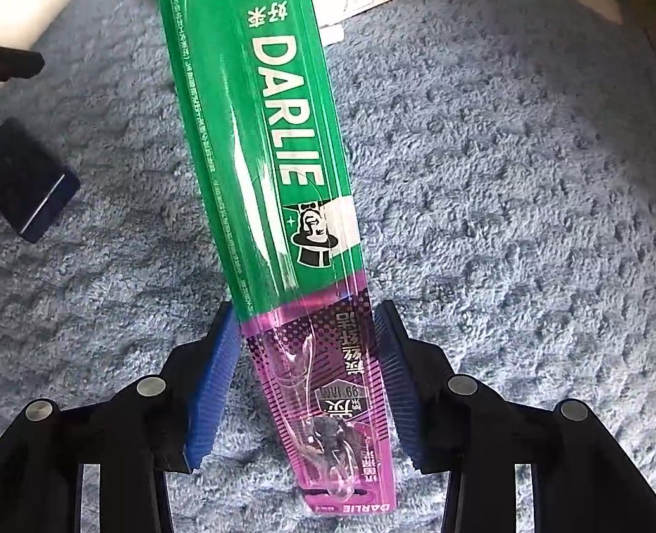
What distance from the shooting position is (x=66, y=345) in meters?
0.165

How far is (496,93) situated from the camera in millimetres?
224

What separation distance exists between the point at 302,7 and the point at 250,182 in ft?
0.145

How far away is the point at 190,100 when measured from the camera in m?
0.082

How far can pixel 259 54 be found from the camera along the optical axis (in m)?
0.078

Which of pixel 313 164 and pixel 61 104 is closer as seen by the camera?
pixel 313 164

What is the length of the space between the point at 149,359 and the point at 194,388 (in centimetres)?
10.6

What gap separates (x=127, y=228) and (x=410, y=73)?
0.195m

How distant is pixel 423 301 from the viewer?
184 millimetres

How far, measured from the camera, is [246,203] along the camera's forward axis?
9.1 cm

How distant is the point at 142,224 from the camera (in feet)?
0.607

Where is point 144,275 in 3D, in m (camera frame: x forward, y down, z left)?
(0.178, 0.006, 0.091)

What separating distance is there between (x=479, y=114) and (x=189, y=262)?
0.191 m

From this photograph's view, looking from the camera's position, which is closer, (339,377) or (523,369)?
(339,377)

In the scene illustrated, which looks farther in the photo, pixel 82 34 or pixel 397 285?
pixel 82 34

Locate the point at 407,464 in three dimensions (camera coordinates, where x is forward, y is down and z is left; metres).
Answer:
(0.162, 0.093, -0.038)

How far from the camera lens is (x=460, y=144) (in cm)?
21.0

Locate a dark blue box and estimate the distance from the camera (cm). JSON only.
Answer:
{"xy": [23, 180], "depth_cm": 17.1}
